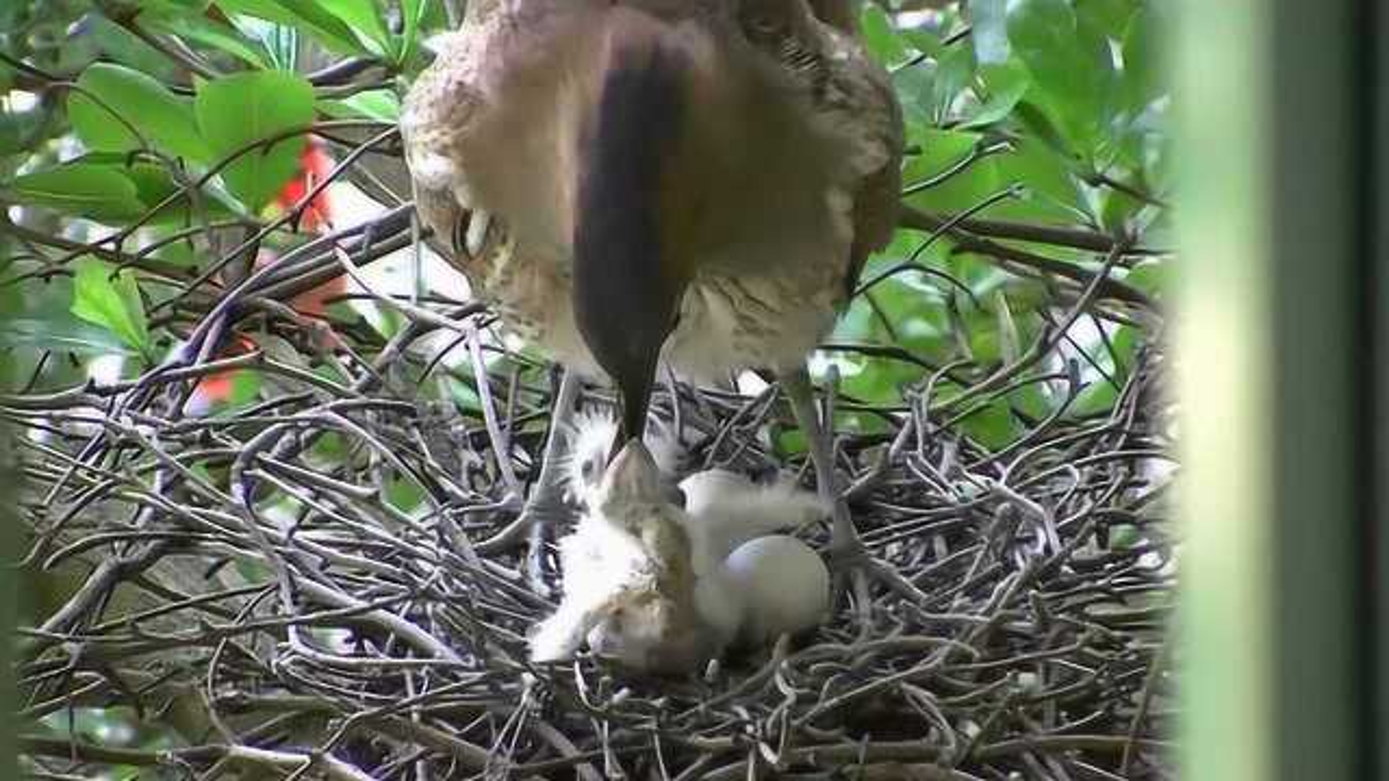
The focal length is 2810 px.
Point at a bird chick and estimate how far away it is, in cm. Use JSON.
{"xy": [628, 578], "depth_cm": 107.9}
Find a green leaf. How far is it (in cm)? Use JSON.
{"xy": [133, 113], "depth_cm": 114.9}
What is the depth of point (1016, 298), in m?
1.362
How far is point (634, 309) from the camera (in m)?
1.080
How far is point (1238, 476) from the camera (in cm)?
58.0
